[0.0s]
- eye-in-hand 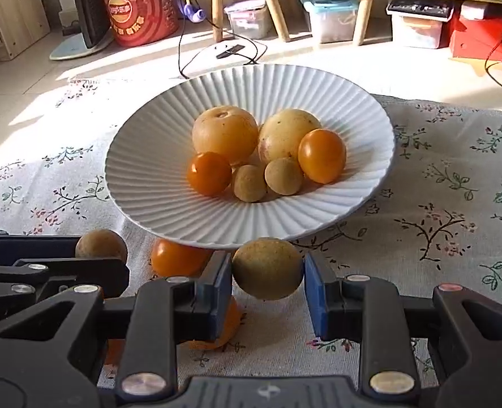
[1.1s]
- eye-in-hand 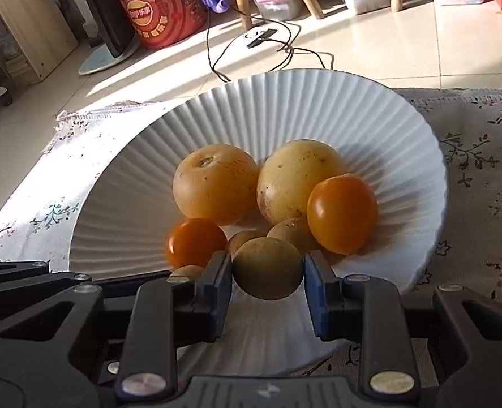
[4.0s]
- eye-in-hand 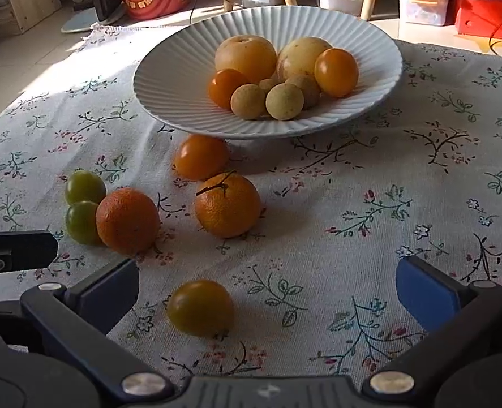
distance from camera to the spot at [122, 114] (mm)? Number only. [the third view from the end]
406
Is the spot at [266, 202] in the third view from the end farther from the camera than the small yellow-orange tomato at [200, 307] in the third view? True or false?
True
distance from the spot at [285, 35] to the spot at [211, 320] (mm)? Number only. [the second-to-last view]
1089
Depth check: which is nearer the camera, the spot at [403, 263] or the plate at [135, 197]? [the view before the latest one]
spot at [403, 263]
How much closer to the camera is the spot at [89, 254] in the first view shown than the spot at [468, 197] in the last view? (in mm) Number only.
56
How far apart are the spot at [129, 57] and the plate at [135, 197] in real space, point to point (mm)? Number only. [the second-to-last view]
1253
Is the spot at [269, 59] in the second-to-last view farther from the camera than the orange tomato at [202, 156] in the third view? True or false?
True
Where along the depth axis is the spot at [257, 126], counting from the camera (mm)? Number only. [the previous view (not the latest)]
273
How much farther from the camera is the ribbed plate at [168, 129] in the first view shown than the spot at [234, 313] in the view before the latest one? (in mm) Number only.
144
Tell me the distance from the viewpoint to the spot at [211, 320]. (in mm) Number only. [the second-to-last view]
99
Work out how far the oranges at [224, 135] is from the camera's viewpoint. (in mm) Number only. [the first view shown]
295
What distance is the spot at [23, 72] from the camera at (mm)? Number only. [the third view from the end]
1399
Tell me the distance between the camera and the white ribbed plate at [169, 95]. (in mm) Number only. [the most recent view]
308
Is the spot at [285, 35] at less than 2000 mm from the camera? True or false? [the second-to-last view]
True
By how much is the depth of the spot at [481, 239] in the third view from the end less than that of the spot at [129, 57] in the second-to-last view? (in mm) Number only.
1112
